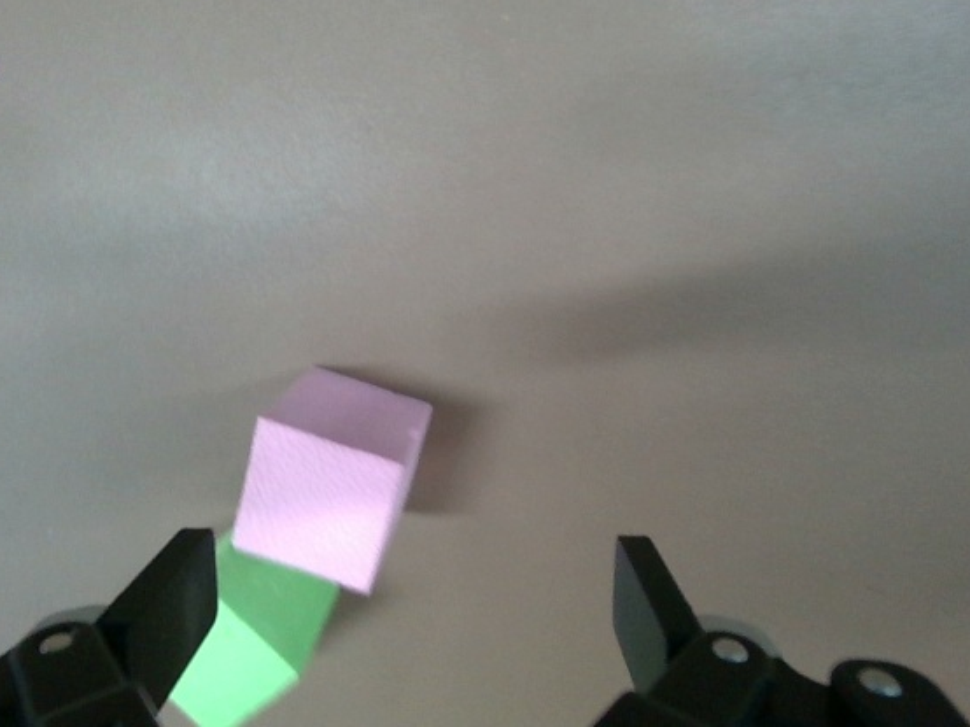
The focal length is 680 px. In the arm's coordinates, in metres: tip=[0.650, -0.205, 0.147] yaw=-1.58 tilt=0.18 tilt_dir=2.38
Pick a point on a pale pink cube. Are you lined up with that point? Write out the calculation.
Pale pink cube: pixel (331, 479)
Spot straight below the gripper: (477, 376)
Error right in the picture ≈ -0.051 m
Error up in the picture ≈ -0.022 m
Picture right, in the arm's axes = (cos(yaw), sin(yaw)) = (cos(-1.58), sin(-1.58)) = (-0.009, -1.000)
Picture up, in the arm's axes = (-sin(yaw), cos(yaw)) = (1.000, -0.009)
Move = error right * picture right + error up * picture up = -0.051 * (-0.009, -1.000) + (-0.022) * (1.000, -0.009) = (-0.022, 0.051) m
Target = tip + move = (0.650, -0.205) + (-0.022, 0.051) = (0.628, -0.154) m
Distance to move = sqrt((-0.022)^2 + 0.051^2) = 0.056 m
Lined up (within 0.02 m)? 0.056 >= 0.02, so no
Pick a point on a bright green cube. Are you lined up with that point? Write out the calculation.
Bright green cube: pixel (244, 659)
Spot straight below the gripper: (477, 376)
Error right in the picture ≈ -0.098 m
Error up in the picture ≈ -0.112 m
Picture right, in the arm's axes = (cos(yaw), sin(yaw)) = (cos(-1.58), sin(-1.58)) = (-0.009, -1.000)
Picture up, in the arm's axes = (-sin(yaw), cos(yaw)) = (1.000, -0.009)
Move = error right * picture right + error up * picture up = -0.098 * (-0.009, -1.000) + (-0.112) * (1.000, -0.009) = (-0.111, 0.099) m
Target = tip + move = (0.650, -0.205) + (-0.111, 0.099) = (0.539, -0.106) m
Distance to move = sqrt((-0.111)^2 + 0.099^2) = 0.149 m
Lined up (within 0.02 m)? 0.149 >= 0.02, so no
